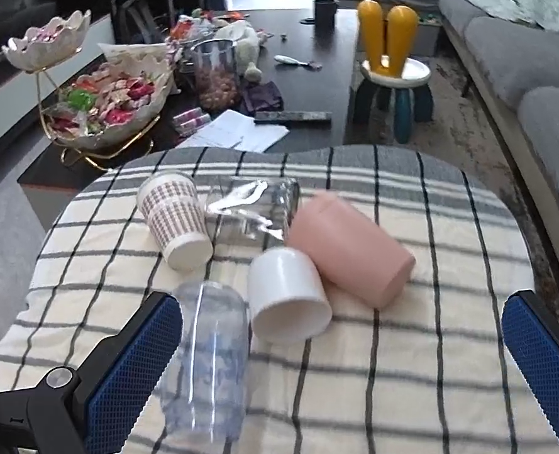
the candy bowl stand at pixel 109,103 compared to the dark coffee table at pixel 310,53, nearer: The candy bowl stand.
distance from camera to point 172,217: 39 centimetres.
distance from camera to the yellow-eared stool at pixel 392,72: 125 centimetres.
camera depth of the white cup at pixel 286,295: 30 centimetres.
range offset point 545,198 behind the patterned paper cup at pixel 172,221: 44 centimetres.
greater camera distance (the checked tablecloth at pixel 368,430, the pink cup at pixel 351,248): The pink cup.
